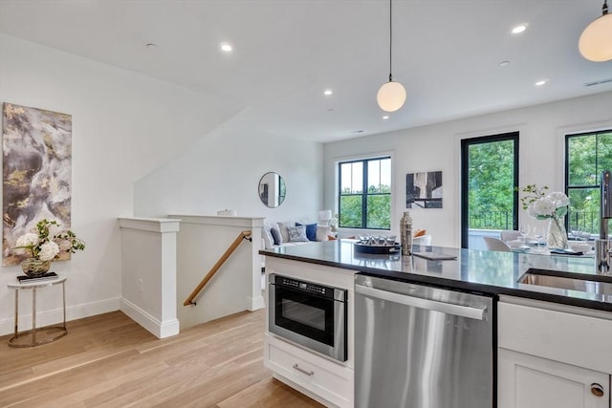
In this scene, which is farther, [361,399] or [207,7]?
[207,7]

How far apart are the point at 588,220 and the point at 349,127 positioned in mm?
4263

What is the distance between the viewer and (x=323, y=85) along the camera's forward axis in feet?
13.9

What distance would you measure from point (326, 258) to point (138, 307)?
261 cm

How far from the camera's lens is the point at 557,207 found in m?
3.07

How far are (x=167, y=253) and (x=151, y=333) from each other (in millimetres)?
824

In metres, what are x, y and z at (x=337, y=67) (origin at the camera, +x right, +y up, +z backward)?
(0.37, 1.62, -3.66)

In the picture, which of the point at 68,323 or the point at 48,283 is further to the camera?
the point at 68,323

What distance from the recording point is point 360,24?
2.77 metres

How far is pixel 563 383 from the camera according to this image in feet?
3.70

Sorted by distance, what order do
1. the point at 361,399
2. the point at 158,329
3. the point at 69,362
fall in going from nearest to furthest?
1. the point at 361,399
2. the point at 69,362
3. the point at 158,329

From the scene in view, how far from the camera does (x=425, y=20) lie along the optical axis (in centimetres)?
271

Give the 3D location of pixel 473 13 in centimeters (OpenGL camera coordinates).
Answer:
(143, 162, -263)

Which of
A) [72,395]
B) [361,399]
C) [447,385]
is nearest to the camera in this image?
[447,385]

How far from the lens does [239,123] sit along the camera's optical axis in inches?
239

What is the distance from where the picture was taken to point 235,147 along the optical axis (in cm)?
617

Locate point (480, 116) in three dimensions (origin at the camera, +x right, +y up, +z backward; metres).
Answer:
(3.19, 1.61, -5.64)

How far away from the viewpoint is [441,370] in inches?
53.8

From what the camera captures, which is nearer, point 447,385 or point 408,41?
point 447,385

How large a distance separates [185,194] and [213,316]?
2.15m

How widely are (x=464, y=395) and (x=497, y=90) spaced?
443 cm

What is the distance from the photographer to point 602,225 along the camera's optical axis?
154cm

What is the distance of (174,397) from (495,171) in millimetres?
5858
